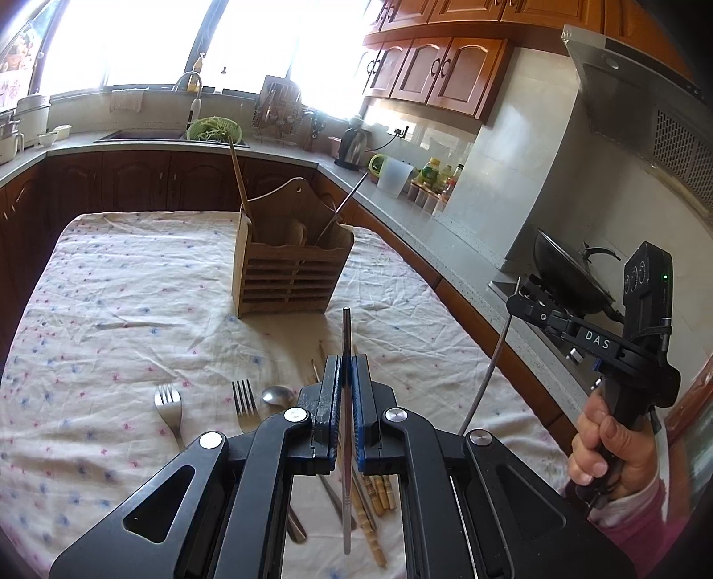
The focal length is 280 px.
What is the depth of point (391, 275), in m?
0.612
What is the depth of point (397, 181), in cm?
109.7
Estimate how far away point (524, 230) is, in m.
0.746
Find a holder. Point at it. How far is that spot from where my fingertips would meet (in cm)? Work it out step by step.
Where the fingertips would meet: pixel (342, 364), depth ≈ 13.1 cm
Holder: pixel (291, 272), depth ≈ 35.3 cm
Forward = object depth − fingertip depth = 35.3 − 13.1 = 22.2 cm
Right of the fingertips ≈ -6.7 cm
Down from the fingertips ≈ -6.1 cm
Distance = √(forward² + right² + down²) = √(22.2² + (-6.7)² + (-6.1)²) = 24.0 cm
